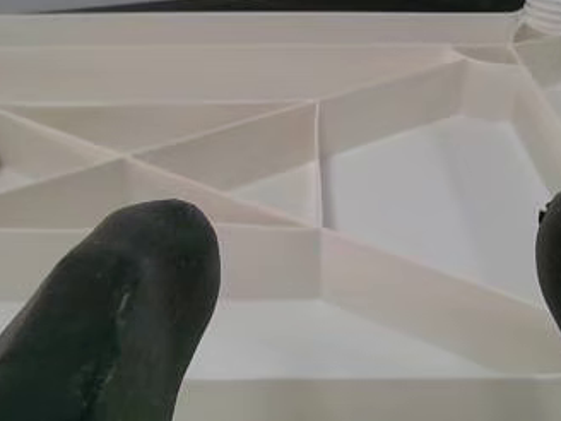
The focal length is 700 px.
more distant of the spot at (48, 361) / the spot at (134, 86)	The spot at (134, 86)
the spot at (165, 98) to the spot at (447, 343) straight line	0.23 m
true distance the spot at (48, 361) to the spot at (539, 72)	0.37 m
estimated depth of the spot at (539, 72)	0.38 m
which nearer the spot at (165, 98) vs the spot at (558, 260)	The spot at (558, 260)
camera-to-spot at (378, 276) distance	0.24 m
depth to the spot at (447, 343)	0.23 m
